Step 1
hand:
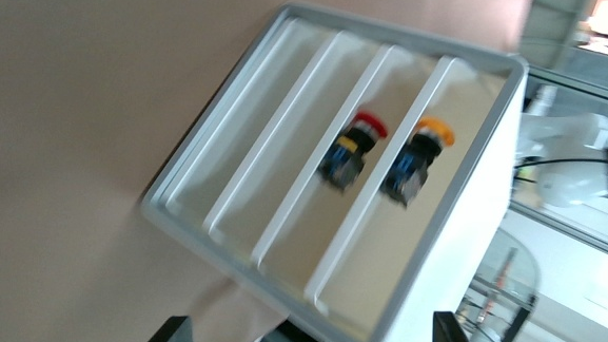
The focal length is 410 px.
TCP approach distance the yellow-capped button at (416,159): 19 cm.
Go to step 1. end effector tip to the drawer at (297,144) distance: 27 cm.
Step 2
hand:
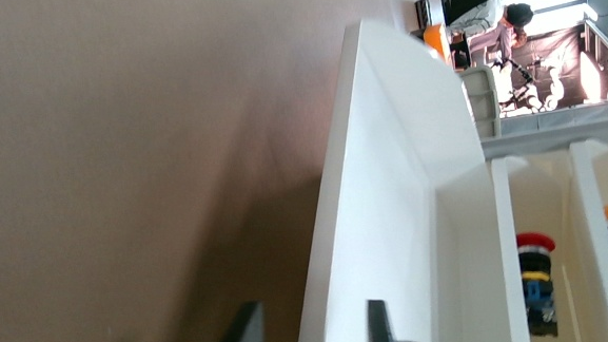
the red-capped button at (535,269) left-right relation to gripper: Right.
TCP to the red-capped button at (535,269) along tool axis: 16 cm.
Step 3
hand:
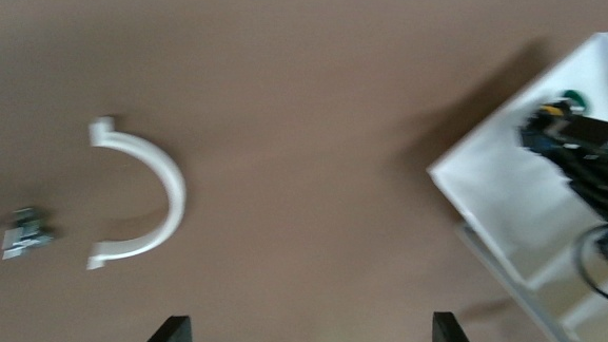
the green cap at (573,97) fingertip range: 45 cm.
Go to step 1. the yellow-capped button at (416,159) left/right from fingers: Right 8 cm.
